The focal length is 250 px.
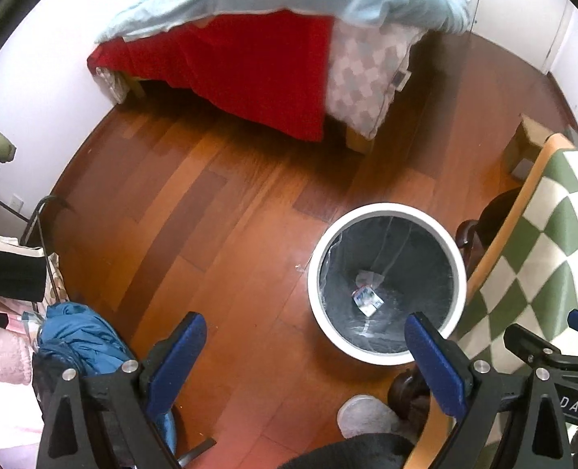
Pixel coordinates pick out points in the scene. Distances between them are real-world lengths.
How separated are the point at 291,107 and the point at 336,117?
0.435 feet

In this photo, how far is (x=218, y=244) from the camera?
70.0 cm

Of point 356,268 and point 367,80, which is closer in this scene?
point 367,80

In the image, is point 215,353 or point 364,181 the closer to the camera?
point 215,353

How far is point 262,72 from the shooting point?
1.822 feet

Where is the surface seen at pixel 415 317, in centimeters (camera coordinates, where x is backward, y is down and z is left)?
(-9.7, 3.7, -5.7)

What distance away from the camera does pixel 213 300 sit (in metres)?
0.640

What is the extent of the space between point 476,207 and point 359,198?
1.295 feet

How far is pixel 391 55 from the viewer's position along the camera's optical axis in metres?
0.362

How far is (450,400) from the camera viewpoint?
0.189 ft

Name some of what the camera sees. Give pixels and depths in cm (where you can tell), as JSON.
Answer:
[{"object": "bed", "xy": [262, 48], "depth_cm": 48.3}, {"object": "blue garment", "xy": [79, 340]}, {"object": "wooden floor", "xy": [229, 226], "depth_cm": 71.6}]

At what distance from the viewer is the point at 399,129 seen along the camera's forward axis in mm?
772

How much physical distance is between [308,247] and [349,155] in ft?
1.097

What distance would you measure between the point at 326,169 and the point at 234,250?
368 millimetres

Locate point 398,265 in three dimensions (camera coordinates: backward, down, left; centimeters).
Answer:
(-49.1, 6.5, -23.2)

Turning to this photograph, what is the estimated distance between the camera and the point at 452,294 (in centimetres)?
32.0

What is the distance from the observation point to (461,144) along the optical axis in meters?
0.719

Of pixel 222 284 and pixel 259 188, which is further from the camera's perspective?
pixel 259 188
